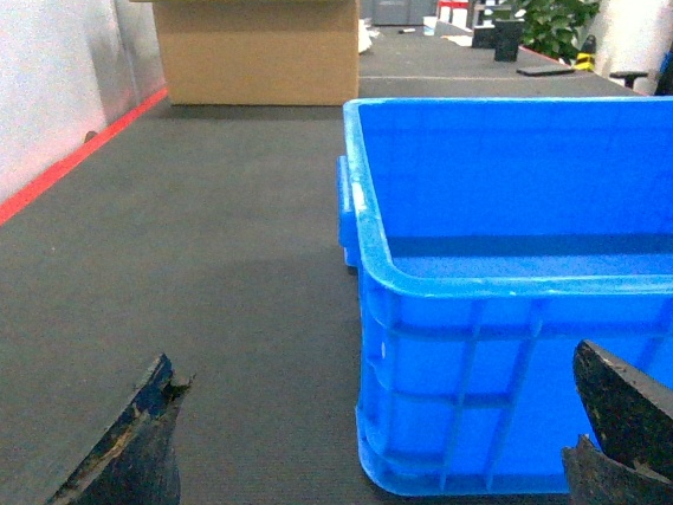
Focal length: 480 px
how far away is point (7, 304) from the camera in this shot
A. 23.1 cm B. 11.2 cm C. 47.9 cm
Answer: C. 47.9 cm
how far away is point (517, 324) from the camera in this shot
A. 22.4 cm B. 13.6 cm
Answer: A. 22.4 cm
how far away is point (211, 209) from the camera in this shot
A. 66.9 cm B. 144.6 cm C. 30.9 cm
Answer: A. 66.9 cm
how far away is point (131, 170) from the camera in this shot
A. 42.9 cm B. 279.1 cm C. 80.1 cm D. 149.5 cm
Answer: C. 80.1 cm
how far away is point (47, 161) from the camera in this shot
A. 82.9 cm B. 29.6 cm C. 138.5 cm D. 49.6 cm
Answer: A. 82.9 cm
